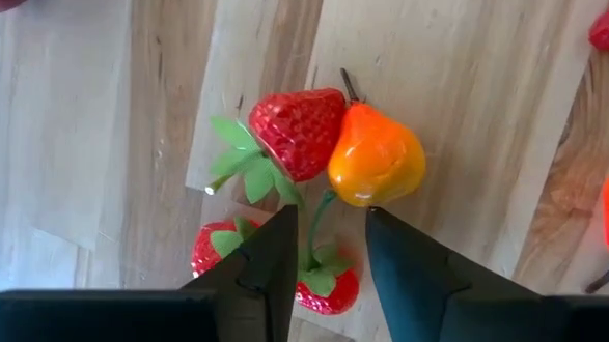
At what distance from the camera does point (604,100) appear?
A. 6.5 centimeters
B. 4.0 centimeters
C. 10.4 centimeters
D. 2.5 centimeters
C
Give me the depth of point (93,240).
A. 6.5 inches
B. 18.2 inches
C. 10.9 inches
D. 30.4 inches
A
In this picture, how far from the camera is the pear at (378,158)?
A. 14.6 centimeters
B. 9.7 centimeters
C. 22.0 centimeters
B
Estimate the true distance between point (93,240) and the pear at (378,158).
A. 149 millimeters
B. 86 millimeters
A
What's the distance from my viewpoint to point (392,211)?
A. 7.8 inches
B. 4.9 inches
B
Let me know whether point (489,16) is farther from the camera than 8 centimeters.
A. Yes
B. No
A
